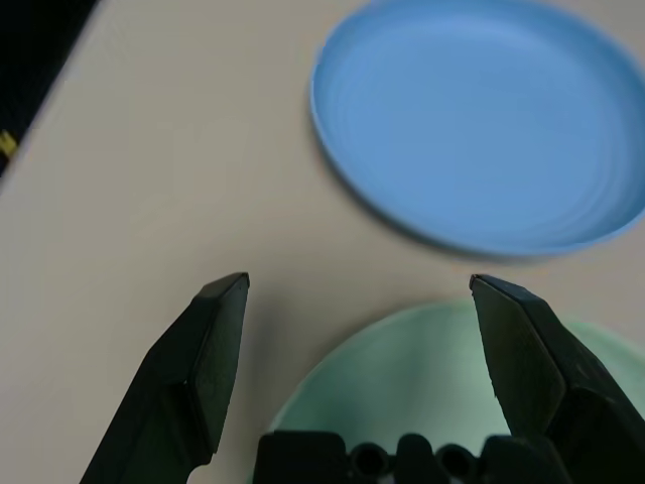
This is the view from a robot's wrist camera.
1. What is the depth value of pixel [296, 330]? No need to be exact.
7 inches
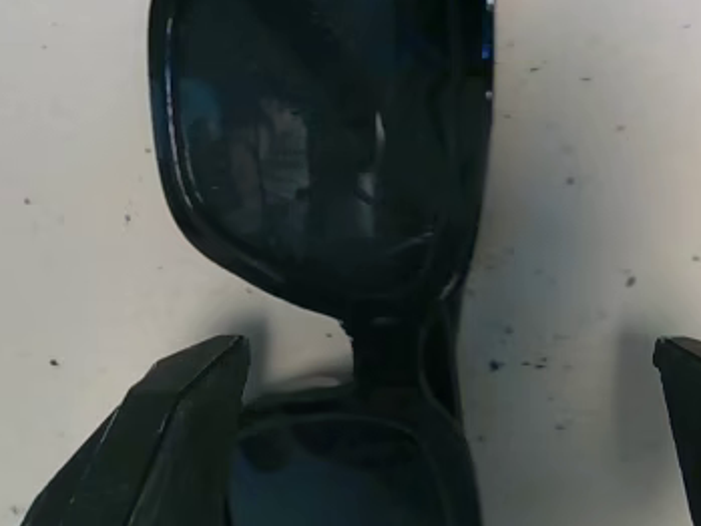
2. What is the depth value of pixel [1, 15]? No need to be exact.
5 inches
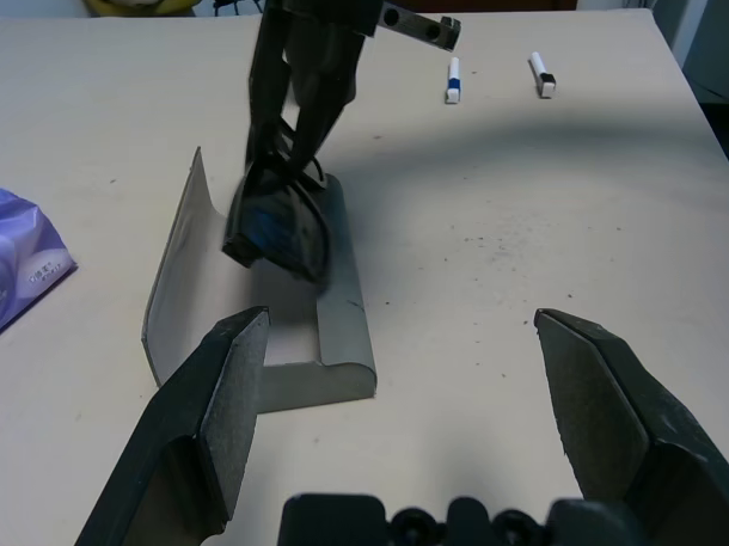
3. What is the depth value of pixel [360, 398]? No need to be exact.
8 inches
